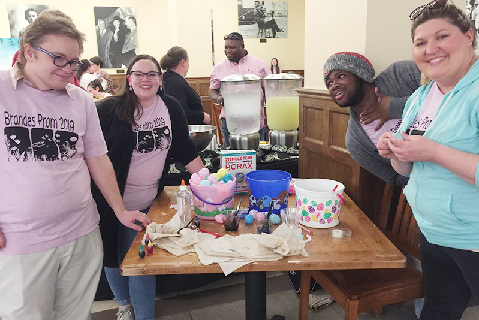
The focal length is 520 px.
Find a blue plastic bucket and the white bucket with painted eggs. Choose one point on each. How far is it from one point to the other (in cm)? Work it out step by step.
Blue plastic bucket: pixel (268, 190), depth ≈ 210.8 cm
White bucket with painted eggs: pixel (319, 202), depth ≈ 197.9 cm
Offset in the image plane ≈ 19.1 cm
Depth offset = 210.8 − 197.9 = 12.9 cm
Distance = √(offset in the image plane² + depth offset²) = √(19.1² + 12.9²) = 23.0 cm
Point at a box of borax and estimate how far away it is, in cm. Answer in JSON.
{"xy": [239, 166], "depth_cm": 233.0}
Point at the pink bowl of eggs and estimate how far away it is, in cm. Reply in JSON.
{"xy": [212, 192], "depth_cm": 207.1}
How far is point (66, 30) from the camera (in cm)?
183.1
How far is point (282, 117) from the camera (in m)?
3.357
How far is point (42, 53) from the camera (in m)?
1.790
